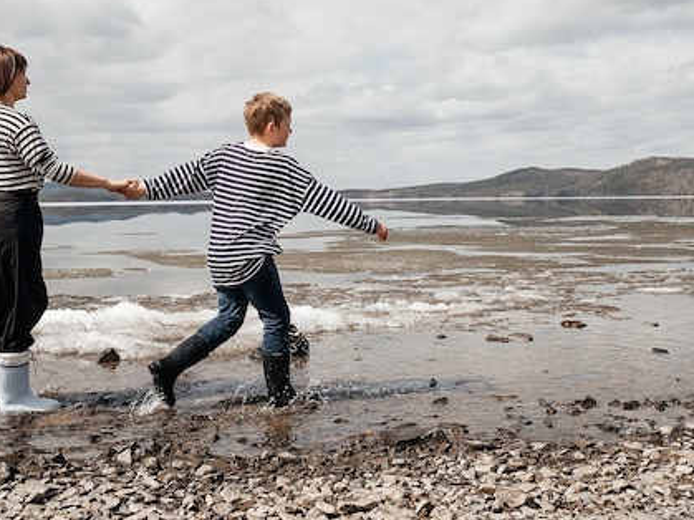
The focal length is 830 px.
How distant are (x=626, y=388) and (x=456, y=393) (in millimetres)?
1735

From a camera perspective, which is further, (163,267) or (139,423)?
(163,267)

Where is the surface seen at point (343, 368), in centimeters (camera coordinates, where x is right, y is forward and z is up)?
(-4, 927, -122)

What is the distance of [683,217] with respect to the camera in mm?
63354

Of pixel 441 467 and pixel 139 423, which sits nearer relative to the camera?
pixel 441 467

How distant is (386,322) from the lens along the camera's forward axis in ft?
41.2

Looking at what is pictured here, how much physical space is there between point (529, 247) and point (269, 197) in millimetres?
24649

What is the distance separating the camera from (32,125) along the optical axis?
22.5ft

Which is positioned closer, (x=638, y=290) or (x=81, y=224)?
(x=638, y=290)

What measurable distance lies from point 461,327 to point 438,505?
7403 mm

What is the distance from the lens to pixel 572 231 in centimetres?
4367

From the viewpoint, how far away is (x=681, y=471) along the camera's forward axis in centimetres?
556

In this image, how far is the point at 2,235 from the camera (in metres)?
6.83

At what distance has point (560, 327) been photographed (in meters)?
12.2

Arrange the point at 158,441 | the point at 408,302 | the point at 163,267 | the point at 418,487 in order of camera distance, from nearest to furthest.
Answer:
the point at 418,487 < the point at 158,441 < the point at 408,302 < the point at 163,267

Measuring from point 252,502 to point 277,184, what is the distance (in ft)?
10.3

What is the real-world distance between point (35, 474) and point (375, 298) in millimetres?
10689

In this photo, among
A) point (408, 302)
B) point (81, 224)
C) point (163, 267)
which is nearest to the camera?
point (408, 302)

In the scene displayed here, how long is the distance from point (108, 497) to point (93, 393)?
10.4ft

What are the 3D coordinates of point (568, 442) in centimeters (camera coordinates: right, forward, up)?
(168, 628, -139)

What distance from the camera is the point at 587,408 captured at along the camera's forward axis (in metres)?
7.44

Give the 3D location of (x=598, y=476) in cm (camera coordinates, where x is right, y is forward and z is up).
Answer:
(166, 547, -143)

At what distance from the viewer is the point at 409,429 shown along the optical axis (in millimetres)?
6603
